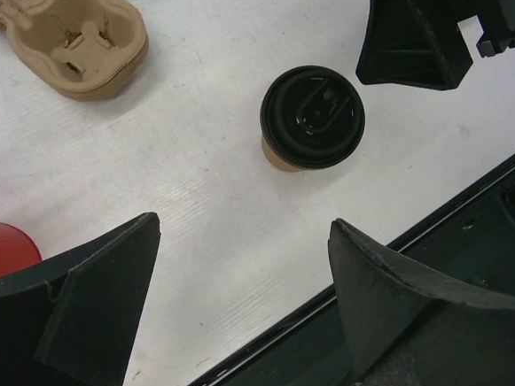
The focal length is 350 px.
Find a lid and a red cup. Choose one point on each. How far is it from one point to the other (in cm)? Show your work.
Lid: at (312, 113), depth ≈ 28.3 cm
Red cup: at (3, 250), depth ≈ 28.5 cm
Difference in the image plane ≈ 27.8 cm
Depth difference = 28.5 - 28.3 = 0.2 cm
Total distance = sqrt(difference in the image plane^2 + depth difference^2) = sqrt(27.8^2 + 0.2^2) = 27.8 cm
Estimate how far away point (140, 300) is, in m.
0.13
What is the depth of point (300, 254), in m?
0.37
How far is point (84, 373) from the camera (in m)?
0.09
